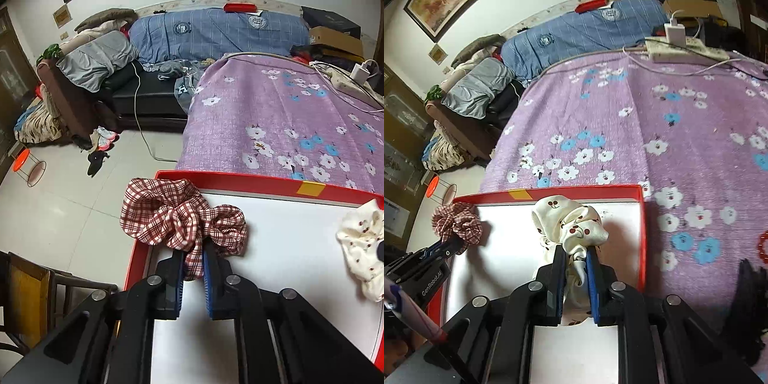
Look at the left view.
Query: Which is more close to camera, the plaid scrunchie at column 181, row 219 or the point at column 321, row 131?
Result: The plaid scrunchie at column 181, row 219
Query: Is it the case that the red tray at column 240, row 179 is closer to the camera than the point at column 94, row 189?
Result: Yep
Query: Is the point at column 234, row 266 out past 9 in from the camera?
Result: Nope
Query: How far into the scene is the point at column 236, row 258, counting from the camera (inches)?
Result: 5.2 in
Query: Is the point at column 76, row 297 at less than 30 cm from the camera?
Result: Nope
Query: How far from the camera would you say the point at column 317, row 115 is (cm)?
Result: 22.2 cm
